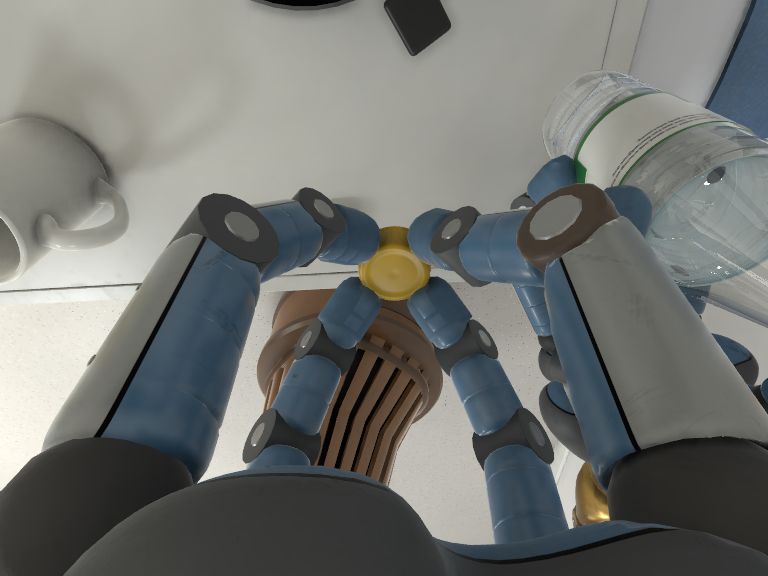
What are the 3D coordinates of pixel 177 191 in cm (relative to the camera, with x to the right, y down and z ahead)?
(-16.3, -7.6, 31.4)

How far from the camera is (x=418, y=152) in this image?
0.957 feet

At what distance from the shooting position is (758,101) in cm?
30.9

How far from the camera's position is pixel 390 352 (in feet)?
3.782

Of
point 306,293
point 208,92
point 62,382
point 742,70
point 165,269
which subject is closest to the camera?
point 165,269

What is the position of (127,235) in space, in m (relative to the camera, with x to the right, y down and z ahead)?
(-0.219, -0.045, 0.339)

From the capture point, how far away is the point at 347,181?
0.306m

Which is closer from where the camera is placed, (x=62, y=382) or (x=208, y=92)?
(x=208, y=92)

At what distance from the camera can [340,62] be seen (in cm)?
25.7

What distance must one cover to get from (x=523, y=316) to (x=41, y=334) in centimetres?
184.8

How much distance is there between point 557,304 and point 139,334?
75mm

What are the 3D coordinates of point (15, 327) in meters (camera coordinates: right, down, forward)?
(-1.416, 0.152, 1.528)

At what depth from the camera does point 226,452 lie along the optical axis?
2.055 meters

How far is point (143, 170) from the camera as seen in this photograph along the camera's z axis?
304 millimetres

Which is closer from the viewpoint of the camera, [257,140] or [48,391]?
[257,140]

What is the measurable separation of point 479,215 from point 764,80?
0.339 m

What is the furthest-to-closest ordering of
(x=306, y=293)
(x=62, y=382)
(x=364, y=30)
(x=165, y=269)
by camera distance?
(x=62, y=382) > (x=306, y=293) > (x=364, y=30) > (x=165, y=269)

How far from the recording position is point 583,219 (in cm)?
8.4

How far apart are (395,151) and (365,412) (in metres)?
0.951

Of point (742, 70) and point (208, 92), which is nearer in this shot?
point (208, 92)

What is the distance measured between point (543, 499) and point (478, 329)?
6.7 centimetres

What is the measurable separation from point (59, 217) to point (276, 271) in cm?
24.0

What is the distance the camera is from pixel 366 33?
247 millimetres
